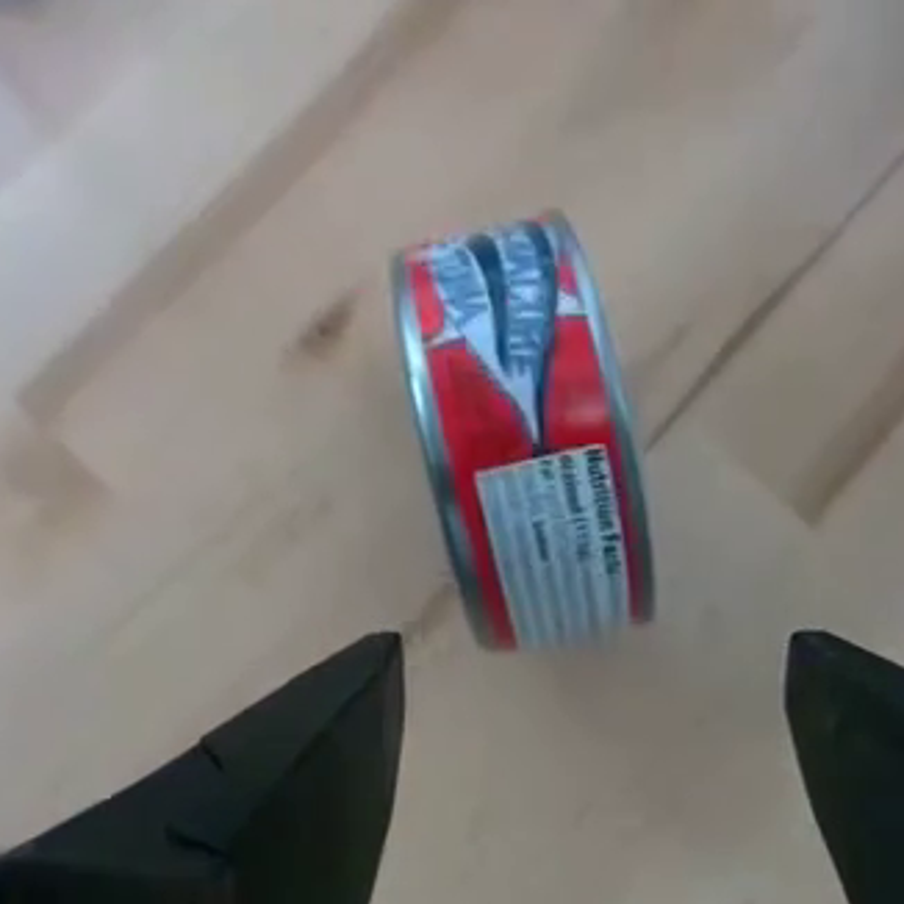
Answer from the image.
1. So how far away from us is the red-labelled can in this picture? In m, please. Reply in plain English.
The picture puts the red-labelled can at a depth of 0.144 m.
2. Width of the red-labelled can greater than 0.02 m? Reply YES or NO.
YES.
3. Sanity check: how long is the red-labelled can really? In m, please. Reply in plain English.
The physical length of the red-labelled can comes to roughly 0.074 m.
